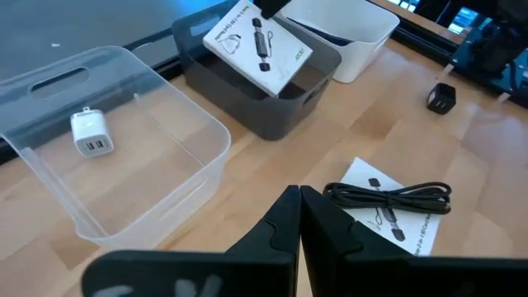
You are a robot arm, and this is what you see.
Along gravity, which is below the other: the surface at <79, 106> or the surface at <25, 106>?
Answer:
The surface at <79, 106> is lower.
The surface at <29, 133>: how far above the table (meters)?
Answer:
Its height is 0.019 meters.
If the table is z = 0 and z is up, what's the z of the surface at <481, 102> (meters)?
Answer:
It's 0.000 meters up.
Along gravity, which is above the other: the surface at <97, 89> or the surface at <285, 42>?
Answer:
The surface at <285, 42> is higher.
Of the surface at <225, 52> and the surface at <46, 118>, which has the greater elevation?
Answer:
The surface at <225, 52> is higher.
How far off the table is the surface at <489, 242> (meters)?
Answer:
It's 0.000 meters up.
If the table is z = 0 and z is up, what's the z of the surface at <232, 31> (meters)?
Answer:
It's 0.085 meters up.
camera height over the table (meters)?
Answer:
The camera is at 0.270 meters.
